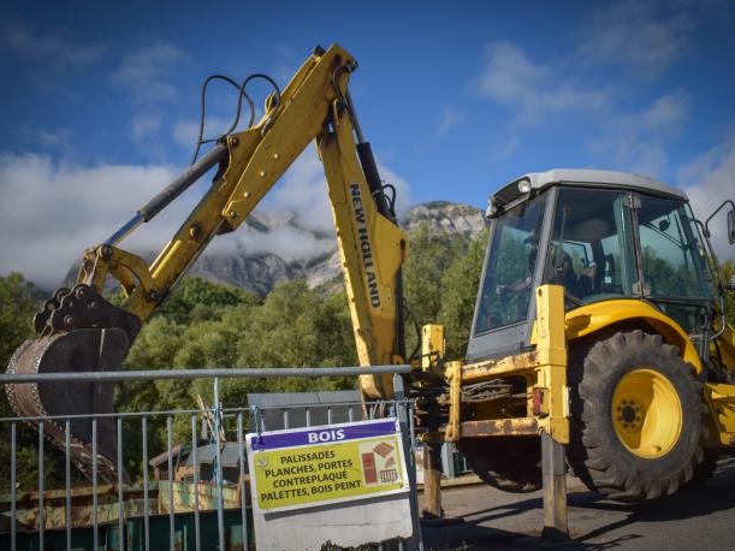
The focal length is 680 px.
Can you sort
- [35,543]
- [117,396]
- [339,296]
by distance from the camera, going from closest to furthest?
[35,543] < [117,396] < [339,296]

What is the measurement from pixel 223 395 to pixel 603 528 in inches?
824

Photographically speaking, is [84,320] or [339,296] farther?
[339,296]

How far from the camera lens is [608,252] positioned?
6.84 meters

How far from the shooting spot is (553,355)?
565cm

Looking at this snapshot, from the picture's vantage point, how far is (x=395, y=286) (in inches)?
293

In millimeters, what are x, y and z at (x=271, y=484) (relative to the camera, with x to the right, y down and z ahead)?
(-538, 1166, 3763)

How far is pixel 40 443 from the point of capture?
3.57 metres

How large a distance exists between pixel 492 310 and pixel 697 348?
2.09m

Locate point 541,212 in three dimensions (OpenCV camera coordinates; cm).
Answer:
(175, -64, 681)

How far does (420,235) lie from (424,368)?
78.4 feet

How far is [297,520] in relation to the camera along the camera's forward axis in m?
3.81

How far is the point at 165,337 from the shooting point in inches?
1357

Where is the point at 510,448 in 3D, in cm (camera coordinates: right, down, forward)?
(162, 195, 765)

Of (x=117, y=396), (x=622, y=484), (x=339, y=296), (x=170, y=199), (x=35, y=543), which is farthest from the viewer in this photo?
(x=339, y=296)

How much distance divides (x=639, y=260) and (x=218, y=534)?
484cm

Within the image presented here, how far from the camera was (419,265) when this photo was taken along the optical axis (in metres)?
30.1

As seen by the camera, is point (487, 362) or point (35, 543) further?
point (487, 362)

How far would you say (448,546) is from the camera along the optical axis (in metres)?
6.19

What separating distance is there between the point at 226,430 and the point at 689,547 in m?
3.65

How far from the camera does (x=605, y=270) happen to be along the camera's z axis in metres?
6.80

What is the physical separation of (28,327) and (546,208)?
20919 mm

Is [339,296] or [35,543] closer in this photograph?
[35,543]
